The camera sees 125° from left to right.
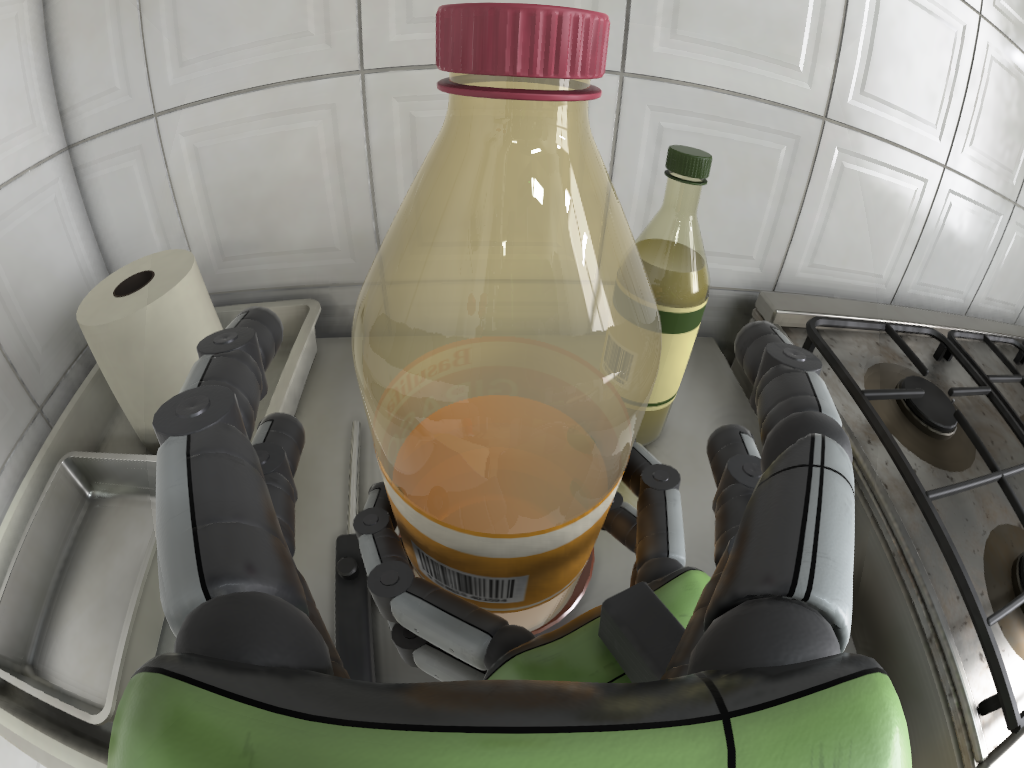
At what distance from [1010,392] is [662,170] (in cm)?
64.0

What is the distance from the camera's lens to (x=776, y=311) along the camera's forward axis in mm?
468

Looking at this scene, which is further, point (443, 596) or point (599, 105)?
point (599, 105)

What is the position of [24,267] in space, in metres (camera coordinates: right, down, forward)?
(-0.536, -0.128, 0.303)

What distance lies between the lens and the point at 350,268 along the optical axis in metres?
0.499

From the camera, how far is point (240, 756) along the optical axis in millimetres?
23

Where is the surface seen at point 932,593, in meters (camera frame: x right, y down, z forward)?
(0.316, 0.158, 0.226)

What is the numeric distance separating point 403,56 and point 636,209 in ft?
0.936

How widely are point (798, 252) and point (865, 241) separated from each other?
0.383 feet

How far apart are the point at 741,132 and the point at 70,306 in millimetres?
802

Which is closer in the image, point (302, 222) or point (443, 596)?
point (443, 596)

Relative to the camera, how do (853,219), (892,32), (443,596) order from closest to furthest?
(443,596) → (892,32) → (853,219)

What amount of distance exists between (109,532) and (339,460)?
0.256 meters

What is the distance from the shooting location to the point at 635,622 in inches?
4.18

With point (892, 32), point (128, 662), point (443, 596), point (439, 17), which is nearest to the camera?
point (439, 17)

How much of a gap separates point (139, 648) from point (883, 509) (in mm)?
590

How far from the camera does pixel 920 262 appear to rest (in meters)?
0.502

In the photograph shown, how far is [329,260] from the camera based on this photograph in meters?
0.491

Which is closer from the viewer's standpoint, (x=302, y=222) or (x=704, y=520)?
(x=704, y=520)

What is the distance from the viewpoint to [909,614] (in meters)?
0.241

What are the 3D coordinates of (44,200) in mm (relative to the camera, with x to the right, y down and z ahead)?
(-539, -211, 316)

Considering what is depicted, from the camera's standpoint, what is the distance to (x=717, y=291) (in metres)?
0.541

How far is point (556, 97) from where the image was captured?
8.5 cm
